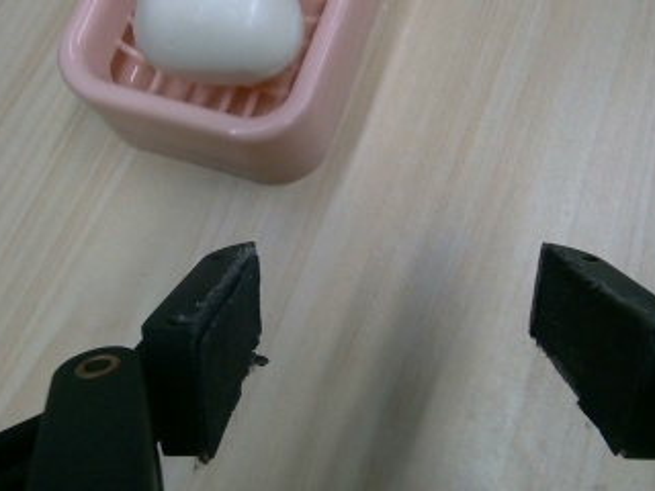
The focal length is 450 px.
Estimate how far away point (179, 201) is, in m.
0.16
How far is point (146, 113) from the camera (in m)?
0.13
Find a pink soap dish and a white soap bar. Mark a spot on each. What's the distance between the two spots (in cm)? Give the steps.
Pink soap dish: pixel (254, 131), depth: about 13.0 cm
White soap bar: pixel (215, 41), depth: about 12.5 cm
Offset across the image: about 2.6 cm
Depth offset = 13.0 - 12.5 = 0.5 cm
Straight-line distance = sqrt(offset across the image^2 + depth offset^2) = sqrt(2.6^2 + 0.5^2) = 2.6 cm
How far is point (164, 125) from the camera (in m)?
0.14
